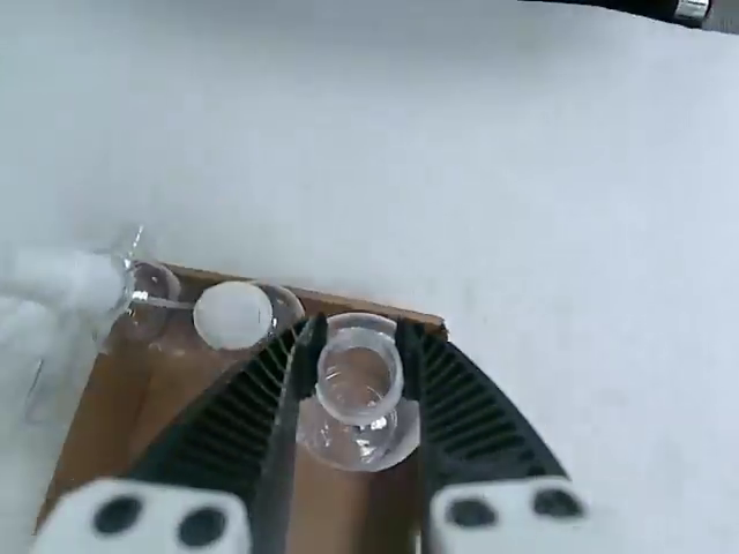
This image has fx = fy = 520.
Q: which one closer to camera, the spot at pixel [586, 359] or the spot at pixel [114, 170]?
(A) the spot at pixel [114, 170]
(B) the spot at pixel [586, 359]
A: B
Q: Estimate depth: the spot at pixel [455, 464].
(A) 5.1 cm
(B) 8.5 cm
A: B
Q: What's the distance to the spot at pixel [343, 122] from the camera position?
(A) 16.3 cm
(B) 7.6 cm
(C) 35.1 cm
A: C
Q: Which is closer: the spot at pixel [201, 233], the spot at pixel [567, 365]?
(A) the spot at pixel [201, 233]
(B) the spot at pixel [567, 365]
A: B
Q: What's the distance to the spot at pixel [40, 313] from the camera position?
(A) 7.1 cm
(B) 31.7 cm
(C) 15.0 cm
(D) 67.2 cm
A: B
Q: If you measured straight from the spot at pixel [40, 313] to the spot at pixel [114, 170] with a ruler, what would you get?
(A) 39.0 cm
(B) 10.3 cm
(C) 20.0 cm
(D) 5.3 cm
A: B
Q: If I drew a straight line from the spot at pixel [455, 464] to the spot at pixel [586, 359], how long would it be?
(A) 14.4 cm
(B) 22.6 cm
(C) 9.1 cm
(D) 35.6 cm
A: B
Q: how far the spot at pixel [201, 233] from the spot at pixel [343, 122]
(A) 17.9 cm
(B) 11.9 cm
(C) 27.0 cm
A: B
